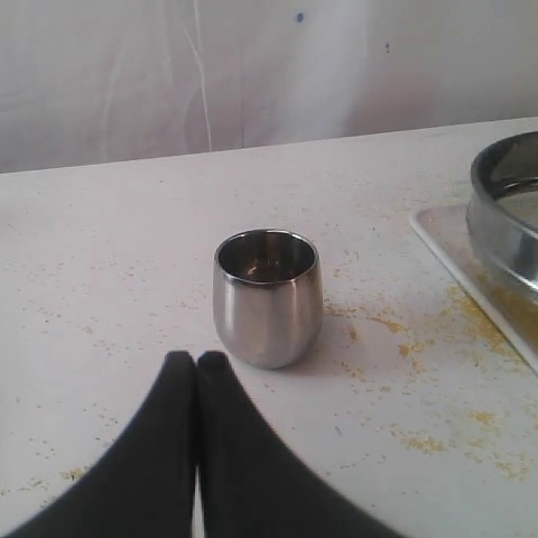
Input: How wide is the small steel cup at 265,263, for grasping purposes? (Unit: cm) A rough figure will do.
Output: 7 cm
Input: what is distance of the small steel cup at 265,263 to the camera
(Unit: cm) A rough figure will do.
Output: 39 cm
